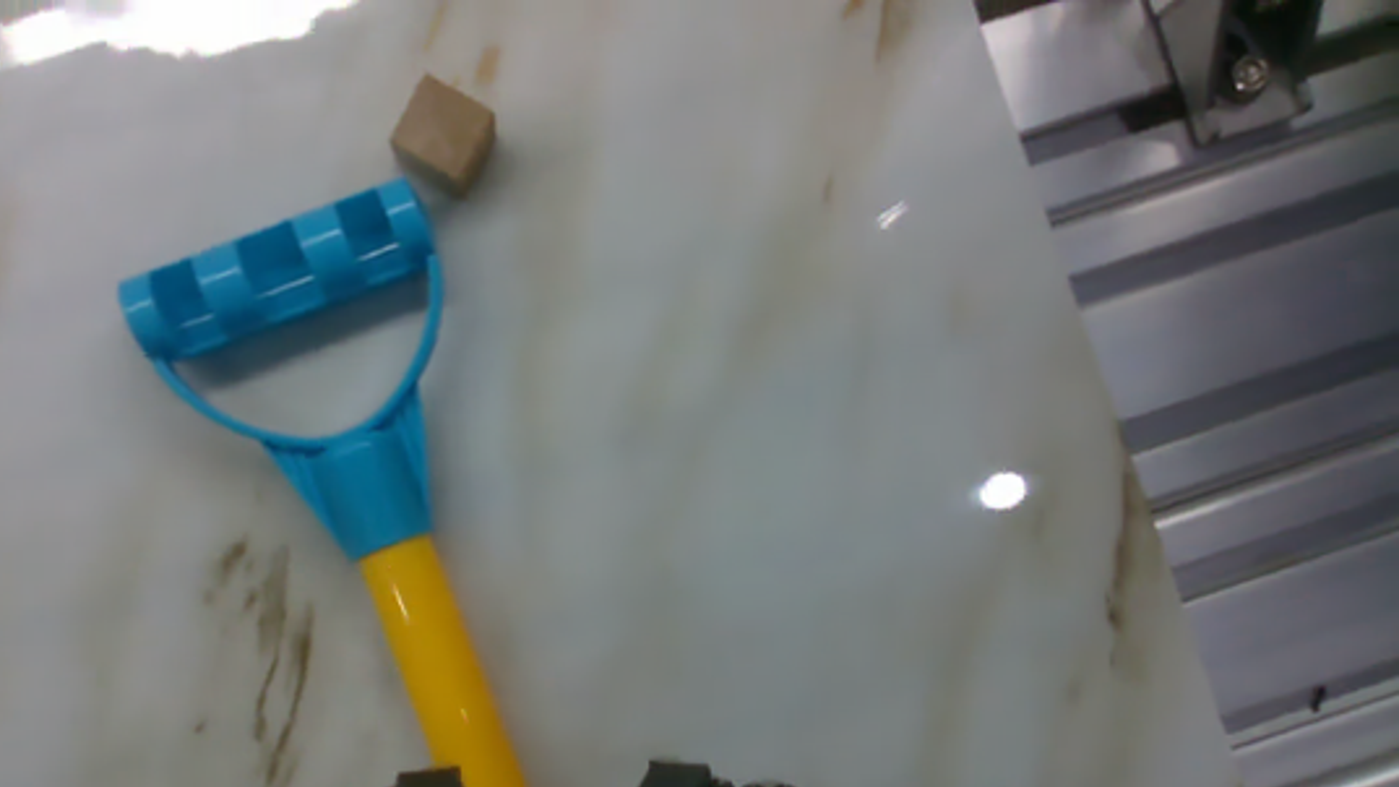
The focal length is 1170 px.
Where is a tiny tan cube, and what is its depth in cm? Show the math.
Pixel: (446, 128)
Edge pixels: (404, 115), (486, 159)
Apparent size = √((486 − 404)² + (159 − 115)²) = 93 px
Physical size ≈ 2.2 cm
Distance from the camera = focal length × physical size / apparent size = 1170 × 2.2 / 93 = 27.7 cm
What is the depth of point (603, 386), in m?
0.303
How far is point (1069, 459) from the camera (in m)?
0.304
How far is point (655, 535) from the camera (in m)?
0.302
